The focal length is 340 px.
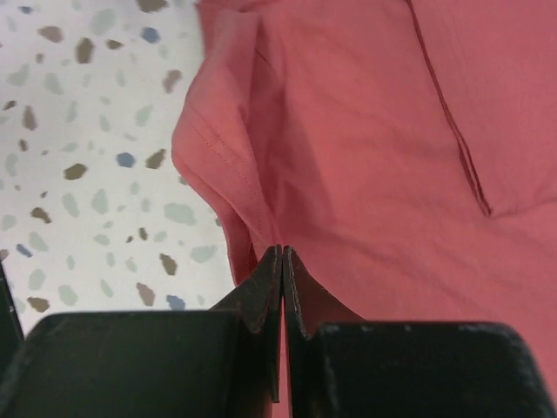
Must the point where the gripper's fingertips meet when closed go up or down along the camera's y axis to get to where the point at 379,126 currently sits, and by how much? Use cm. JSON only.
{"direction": "up", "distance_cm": 8.0}

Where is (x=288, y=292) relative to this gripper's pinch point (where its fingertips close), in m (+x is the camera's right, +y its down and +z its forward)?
(0.002, 0.004, -0.054)

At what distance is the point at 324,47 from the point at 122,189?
18.9 centimetres

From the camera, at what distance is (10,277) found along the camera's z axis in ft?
0.932

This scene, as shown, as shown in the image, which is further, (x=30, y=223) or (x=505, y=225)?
(x=30, y=223)

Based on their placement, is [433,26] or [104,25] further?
[104,25]

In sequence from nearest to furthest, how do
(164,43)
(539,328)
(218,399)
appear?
1. (218,399)
2. (539,328)
3. (164,43)

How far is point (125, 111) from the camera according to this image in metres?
0.270

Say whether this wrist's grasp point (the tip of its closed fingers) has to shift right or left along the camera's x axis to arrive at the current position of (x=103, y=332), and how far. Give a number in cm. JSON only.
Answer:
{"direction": "left", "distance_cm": 1.6}

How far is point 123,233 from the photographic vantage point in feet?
0.888

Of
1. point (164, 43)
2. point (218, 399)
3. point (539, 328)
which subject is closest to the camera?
point (218, 399)

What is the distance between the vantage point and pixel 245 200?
161 millimetres

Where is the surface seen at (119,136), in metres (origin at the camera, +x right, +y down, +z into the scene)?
(-0.132, -0.062, 0.271)

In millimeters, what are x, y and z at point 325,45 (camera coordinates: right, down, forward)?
(29, -123, 248)

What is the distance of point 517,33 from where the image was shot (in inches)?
9.09

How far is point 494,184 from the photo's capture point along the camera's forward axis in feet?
0.765

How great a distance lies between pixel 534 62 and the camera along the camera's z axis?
0.229 m

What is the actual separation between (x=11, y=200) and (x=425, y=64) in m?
0.344

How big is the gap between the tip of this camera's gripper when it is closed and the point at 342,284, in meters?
0.112

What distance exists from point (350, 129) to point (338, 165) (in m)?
0.027

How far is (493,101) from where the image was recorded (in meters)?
0.233

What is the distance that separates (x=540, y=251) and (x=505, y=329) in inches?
9.78

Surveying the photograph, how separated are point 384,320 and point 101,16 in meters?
0.333

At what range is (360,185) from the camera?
24.6 cm

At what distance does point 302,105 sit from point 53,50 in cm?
21.2

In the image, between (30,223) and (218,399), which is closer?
(218,399)

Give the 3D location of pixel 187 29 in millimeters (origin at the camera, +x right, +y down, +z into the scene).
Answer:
(-76, -143, 263)
